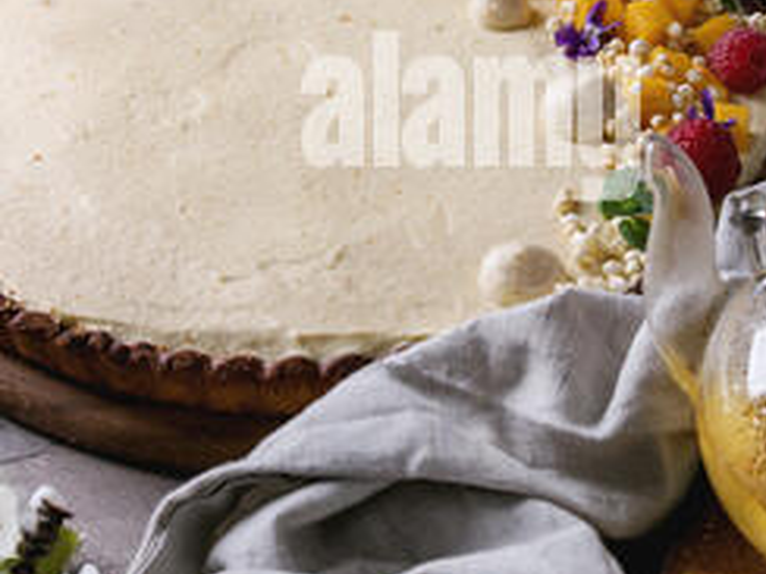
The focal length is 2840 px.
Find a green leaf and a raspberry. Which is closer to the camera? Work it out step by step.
Green leaf: at (51, 569), depth ~ 63.1 cm
Raspberry: at (707, 152), depth ~ 75.7 cm
Comparison: 63.1 < 75.7
Answer: green leaf
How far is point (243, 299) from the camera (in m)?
0.732
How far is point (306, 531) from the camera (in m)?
0.655
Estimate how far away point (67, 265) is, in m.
0.744
